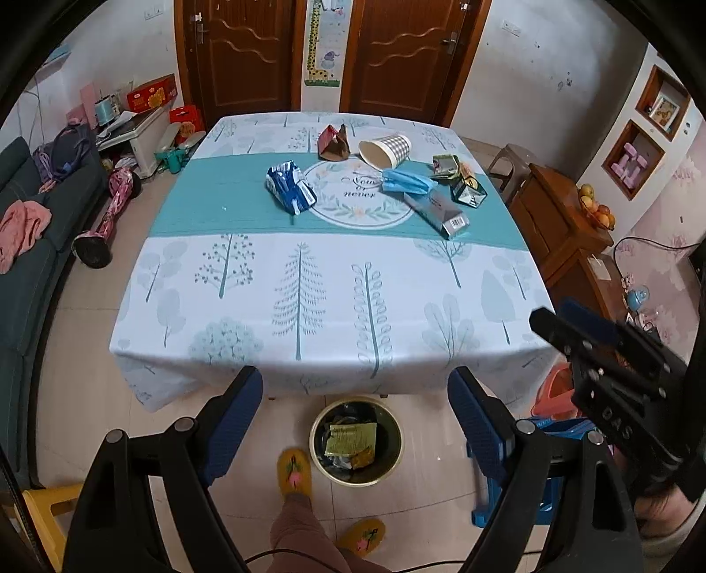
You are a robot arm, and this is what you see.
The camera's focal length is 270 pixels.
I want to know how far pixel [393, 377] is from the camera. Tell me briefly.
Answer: Relative to the camera, pixel [393, 377] sits at a depth of 32.4cm.
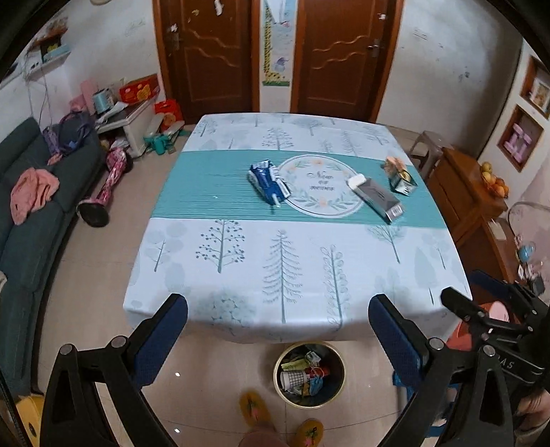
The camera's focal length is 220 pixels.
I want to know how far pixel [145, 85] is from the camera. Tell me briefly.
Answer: Relative to the camera, pixel [145, 85] sits at a depth of 137.6cm.
